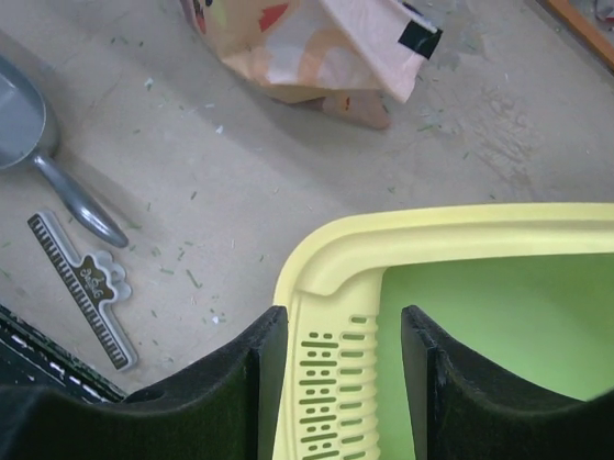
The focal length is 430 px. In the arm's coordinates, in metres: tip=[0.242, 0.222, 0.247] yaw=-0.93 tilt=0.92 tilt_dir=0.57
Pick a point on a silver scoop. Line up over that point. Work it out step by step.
Silver scoop: pixel (19, 111)
Spot straight below the gripper: (329, 297)
Offset right in the picture ≈ -0.250 m
Offset up in the picture ≈ 0.152 m
Picture right, in the arm's axes = (cos(yaw), sin(yaw)) = (cos(-0.93), sin(-0.93)) = (0.598, -0.802)
Picture up, in the arm's axes = (-sin(yaw), cos(yaw)) = (0.802, 0.598)
Move = offset right * picture right + offset up * picture up = -0.250 * (0.598, -0.802) + 0.152 * (0.802, 0.598) = (-0.028, 0.291) m
Target = tip + move = (0.242, 0.222) + (-0.028, 0.291) = (0.214, 0.513) m
Length of the move = sqrt((-0.028)^2 + 0.291^2) = 0.292 m
Lined up to begin with (within 0.02 m)? 0.292 >= 0.02, so no
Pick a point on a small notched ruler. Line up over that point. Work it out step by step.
Small notched ruler: pixel (84, 289)
Spot straight below the gripper: (329, 297)
Offset right in the picture ≈ -0.201 m
Offset up in the picture ≈ 0.005 m
Picture right, in the arm's axes = (cos(yaw), sin(yaw)) = (cos(-0.93), sin(-0.93)) = (0.598, -0.802)
Picture up, in the arm's axes = (-sin(yaw), cos(yaw)) = (0.802, 0.598)
Move = offset right * picture right + offset up * picture up = -0.201 * (0.598, -0.802) + 0.005 * (0.802, 0.598) = (-0.116, 0.164) m
Target = tip + move = (0.242, 0.222) + (-0.116, 0.164) = (0.126, 0.386) m
Length of the move = sqrt((-0.116)^2 + 0.164^2) = 0.201 m
Lined up to begin with (within 0.02 m)? 0.201 >= 0.02, so no
